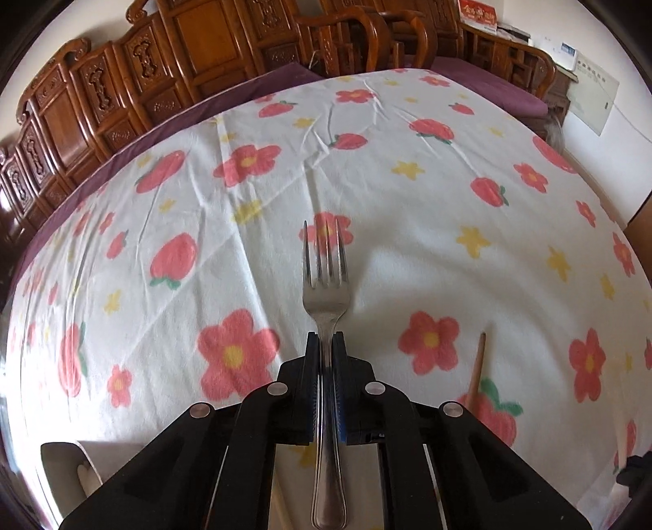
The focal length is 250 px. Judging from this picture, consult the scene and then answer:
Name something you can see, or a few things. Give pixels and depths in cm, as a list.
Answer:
- tablecloth (408,253): 14.9 cm

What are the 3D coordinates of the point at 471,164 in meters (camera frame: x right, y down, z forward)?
(0.134, -0.104, 0.185)

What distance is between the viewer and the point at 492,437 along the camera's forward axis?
49 millimetres

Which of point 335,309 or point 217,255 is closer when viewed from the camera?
point 335,309

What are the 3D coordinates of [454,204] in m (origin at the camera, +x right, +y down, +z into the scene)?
(0.096, -0.054, 0.164)

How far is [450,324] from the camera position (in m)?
0.13

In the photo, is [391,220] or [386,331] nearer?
[386,331]

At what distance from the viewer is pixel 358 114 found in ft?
0.78

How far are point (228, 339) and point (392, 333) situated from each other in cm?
9.3

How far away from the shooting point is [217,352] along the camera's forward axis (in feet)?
0.44

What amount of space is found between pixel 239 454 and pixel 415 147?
0.25 meters

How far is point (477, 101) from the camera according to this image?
0.26 metres

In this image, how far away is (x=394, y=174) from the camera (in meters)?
0.18

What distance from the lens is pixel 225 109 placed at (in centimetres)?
55.1

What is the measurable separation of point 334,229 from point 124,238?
21.7 centimetres

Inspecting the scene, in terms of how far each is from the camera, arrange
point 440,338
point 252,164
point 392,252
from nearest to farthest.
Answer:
1. point 440,338
2. point 392,252
3. point 252,164

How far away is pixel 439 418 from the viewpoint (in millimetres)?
64

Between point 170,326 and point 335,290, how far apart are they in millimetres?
114
